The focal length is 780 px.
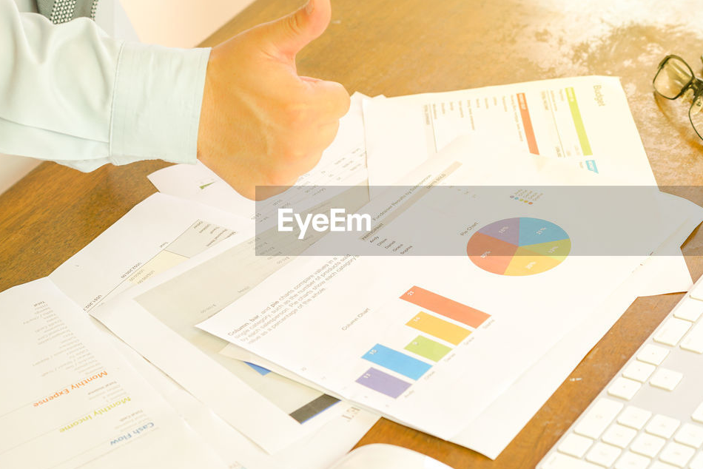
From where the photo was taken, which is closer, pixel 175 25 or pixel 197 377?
pixel 197 377

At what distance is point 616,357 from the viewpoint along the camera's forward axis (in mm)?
605

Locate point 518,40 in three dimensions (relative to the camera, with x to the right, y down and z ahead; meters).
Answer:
(0.22, -0.25, 1.01)

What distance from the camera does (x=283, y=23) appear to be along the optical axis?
71 centimetres

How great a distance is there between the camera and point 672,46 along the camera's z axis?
0.95m

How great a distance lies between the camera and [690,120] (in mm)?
837

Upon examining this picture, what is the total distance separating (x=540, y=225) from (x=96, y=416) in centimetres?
41

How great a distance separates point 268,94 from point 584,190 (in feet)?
1.03

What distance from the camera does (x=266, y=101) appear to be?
2.39 feet

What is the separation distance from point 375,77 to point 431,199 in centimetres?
28

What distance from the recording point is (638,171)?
777 millimetres

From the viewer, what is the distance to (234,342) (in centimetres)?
66

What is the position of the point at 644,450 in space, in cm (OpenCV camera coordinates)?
(20, 14, 52)

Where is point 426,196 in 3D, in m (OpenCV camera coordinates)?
(0.08, -0.04, 0.78)

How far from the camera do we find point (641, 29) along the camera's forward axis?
99cm

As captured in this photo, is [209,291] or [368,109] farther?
[368,109]

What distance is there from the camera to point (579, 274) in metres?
0.66

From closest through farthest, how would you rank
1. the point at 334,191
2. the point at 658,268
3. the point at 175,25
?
the point at 658,268, the point at 334,191, the point at 175,25

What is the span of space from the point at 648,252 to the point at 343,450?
317mm

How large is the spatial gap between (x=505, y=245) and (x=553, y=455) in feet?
0.72

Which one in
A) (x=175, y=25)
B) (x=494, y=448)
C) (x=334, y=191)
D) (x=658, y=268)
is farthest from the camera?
(x=175, y=25)

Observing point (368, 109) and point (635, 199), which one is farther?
point (368, 109)

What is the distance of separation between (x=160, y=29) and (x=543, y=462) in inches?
71.2
